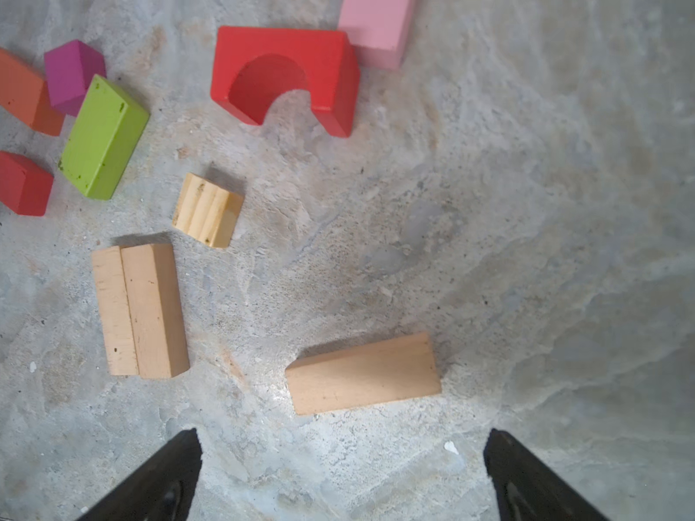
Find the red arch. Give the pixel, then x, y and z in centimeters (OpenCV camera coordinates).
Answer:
(287, 77), at (-2.9, -8.2, 14.6)

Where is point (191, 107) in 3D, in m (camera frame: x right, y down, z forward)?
(-0.091, -0.083, 0.175)

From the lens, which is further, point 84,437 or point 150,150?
point 84,437

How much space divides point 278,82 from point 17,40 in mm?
209

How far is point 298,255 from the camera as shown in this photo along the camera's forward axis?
0.527ft

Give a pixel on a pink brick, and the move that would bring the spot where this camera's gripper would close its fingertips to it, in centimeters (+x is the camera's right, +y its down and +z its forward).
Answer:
[375,27], offset (1.5, -15.0, 4.2)

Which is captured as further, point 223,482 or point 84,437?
point 84,437

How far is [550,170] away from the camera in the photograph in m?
0.131

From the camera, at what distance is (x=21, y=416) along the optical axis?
0.223 metres

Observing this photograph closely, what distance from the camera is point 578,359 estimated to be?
0.424 feet

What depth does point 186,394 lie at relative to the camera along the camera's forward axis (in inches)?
7.16

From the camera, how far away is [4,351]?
0.224 meters

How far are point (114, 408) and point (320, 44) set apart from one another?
248 millimetres

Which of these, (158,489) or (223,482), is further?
(223,482)

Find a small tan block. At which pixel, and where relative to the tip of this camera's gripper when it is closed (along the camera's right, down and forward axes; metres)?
(207, 211), offset (-0.072, -0.081, 0.067)

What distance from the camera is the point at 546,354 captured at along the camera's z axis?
13.2cm

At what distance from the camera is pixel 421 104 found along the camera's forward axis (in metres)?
0.143

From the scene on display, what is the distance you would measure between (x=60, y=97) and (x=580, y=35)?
27.3 cm

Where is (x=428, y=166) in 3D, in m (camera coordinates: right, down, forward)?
(0.038, -0.041, 0.143)

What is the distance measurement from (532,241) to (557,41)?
0.078 metres
